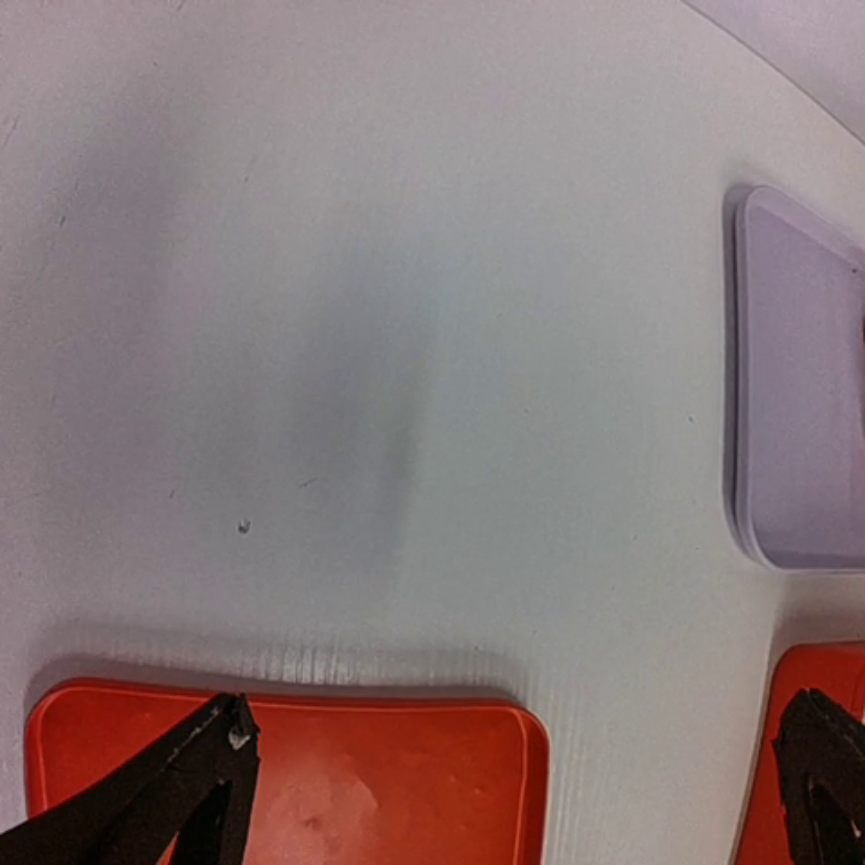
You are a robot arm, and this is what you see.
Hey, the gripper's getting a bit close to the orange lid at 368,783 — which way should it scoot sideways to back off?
Right
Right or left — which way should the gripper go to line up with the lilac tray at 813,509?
Right
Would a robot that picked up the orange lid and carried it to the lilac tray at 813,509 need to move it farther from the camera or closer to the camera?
Farther
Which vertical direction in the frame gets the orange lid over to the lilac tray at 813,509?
Up
